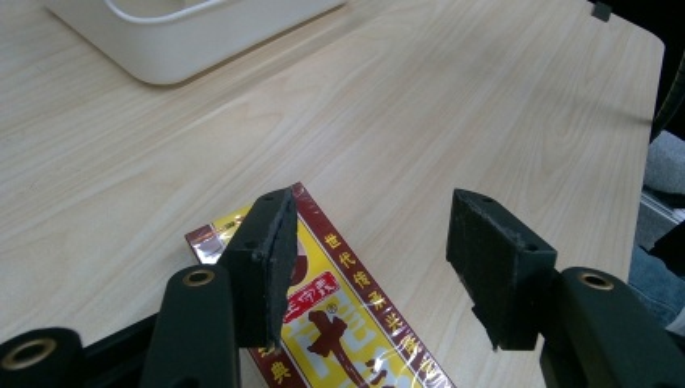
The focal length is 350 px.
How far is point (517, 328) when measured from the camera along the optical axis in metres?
0.074

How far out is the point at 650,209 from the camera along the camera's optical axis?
45.84 inches

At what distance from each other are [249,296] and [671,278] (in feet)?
1.429

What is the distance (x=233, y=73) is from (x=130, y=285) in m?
0.153

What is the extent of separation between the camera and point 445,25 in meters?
0.341

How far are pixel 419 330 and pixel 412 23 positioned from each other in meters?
0.280

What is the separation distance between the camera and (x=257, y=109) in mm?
227

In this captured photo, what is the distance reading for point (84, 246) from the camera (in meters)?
0.158

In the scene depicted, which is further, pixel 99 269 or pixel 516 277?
pixel 99 269

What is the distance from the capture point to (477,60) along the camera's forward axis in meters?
0.318

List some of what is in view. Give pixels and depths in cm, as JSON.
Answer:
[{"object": "bin", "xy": [178, 49], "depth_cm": 19.8}]

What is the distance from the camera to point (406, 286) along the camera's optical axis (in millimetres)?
180

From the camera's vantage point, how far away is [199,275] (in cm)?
6.9

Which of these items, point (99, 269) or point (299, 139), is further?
point (299, 139)

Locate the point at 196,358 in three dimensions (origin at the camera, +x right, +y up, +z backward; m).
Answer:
(-0.021, -0.024, -0.050)

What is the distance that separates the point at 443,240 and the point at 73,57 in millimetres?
255

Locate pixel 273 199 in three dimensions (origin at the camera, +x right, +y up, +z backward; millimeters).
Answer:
(-19, -2, -98)

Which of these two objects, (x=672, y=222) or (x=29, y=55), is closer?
(x=29, y=55)
